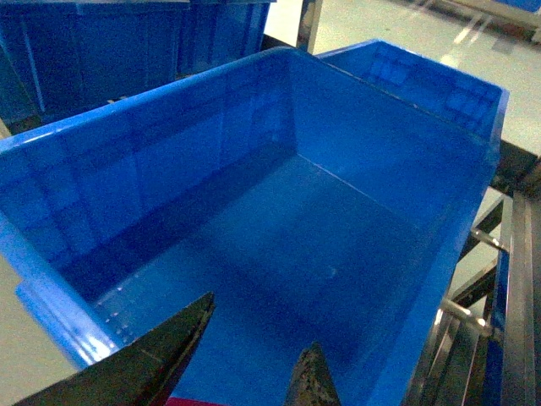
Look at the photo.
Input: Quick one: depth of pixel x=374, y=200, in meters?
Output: The depth is 0.554 meters.
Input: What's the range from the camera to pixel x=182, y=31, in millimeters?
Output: Around 649 millimeters.
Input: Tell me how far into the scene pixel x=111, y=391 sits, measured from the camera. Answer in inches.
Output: I'd estimate 2.4 inches.
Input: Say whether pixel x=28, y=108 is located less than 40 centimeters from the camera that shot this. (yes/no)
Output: no
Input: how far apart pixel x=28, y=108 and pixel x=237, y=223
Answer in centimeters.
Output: ~35.8 centimeters
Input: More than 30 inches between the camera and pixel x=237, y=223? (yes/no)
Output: no
